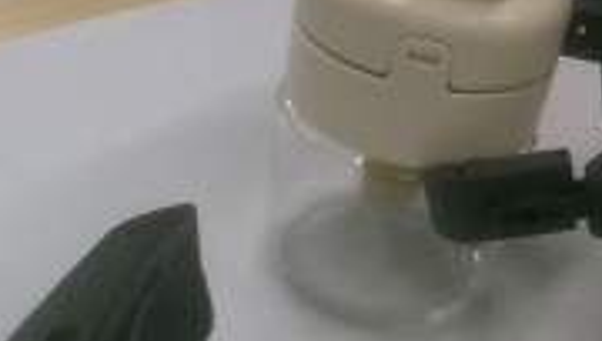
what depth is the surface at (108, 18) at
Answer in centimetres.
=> 41.0 cm
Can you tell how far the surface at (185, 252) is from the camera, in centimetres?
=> 9.1 cm
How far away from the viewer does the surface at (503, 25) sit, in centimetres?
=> 18.2 cm
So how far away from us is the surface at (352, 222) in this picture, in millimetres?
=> 220 mm
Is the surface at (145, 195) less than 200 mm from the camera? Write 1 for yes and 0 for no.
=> 0
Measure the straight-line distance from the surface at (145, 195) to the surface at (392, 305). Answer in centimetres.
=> 11.0 cm
